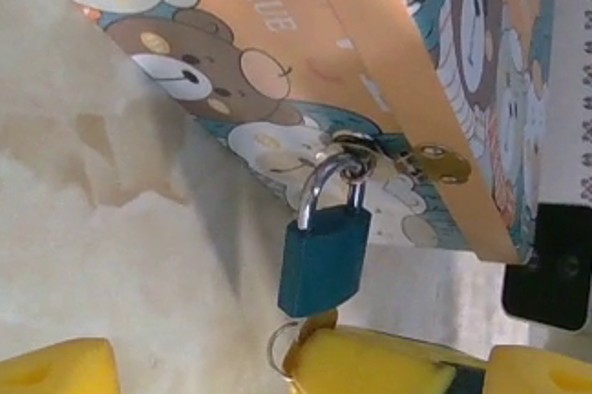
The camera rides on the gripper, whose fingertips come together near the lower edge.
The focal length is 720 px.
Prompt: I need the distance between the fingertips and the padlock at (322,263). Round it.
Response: About 0.09 meters from the padlock at (322,263).

